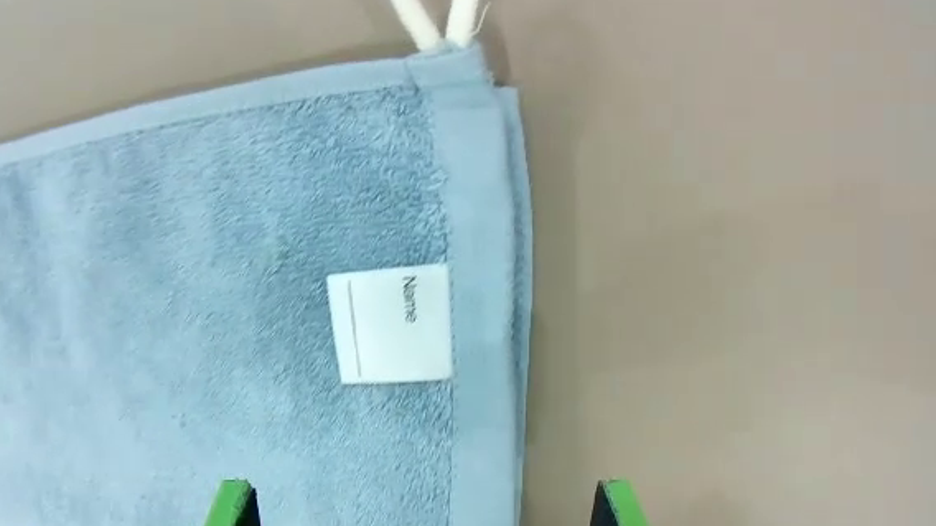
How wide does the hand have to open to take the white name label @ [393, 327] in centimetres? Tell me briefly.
Around 3.3 cm, I'd say.

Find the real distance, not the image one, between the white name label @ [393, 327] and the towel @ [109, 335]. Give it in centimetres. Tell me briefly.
approx 9.8 cm

